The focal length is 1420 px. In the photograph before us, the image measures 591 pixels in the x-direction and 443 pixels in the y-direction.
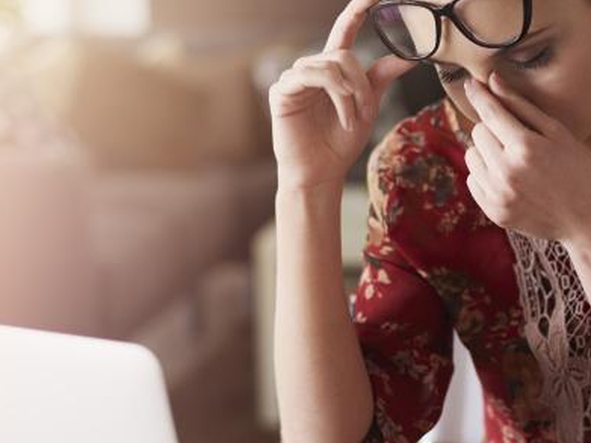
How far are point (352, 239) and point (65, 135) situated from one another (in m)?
1.45

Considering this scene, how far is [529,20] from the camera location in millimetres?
1062

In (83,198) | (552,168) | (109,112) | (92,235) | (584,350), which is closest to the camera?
(552,168)

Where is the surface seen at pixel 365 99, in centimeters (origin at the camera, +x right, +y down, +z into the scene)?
(6, -10, 115)

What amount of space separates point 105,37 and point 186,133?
86 centimetres

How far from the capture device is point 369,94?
115 cm

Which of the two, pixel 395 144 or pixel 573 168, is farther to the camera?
pixel 395 144

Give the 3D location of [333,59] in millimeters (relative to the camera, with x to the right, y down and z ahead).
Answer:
(30, -129, 1137)

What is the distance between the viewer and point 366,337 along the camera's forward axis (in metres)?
1.22

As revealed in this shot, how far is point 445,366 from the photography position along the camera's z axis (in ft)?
4.10

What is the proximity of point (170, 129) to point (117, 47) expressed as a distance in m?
0.75

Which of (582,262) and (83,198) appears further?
(83,198)

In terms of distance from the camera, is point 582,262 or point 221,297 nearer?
point 582,262

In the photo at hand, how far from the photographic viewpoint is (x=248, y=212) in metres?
4.64

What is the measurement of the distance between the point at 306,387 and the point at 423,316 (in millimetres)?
165

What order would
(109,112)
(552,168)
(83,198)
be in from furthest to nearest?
(109,112)
(83,198)
(552,168)

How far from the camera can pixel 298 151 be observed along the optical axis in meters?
1.14

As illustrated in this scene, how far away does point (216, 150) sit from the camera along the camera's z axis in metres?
4.91

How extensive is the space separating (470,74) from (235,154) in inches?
150

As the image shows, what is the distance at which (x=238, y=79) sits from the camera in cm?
497

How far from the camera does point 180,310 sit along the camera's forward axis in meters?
4.54

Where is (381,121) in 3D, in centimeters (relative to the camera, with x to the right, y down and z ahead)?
(29, -33, 474)

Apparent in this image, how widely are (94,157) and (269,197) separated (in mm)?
580
